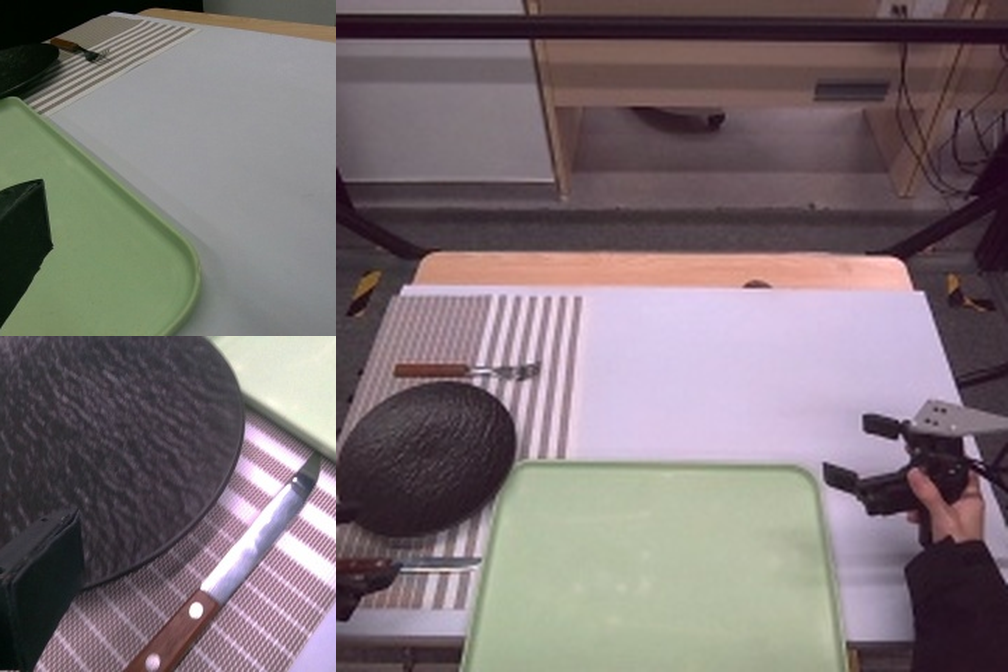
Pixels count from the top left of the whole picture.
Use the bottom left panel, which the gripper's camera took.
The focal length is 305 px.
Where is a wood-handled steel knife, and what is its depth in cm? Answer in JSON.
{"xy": [233, 570], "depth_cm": 14.9}
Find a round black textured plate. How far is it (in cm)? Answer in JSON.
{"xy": [56, 441], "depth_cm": 17.7}
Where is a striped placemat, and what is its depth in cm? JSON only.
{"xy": [273, 615], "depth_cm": 14.0}
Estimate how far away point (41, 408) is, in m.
0.19
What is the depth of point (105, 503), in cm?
15.4
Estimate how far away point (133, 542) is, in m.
0.14
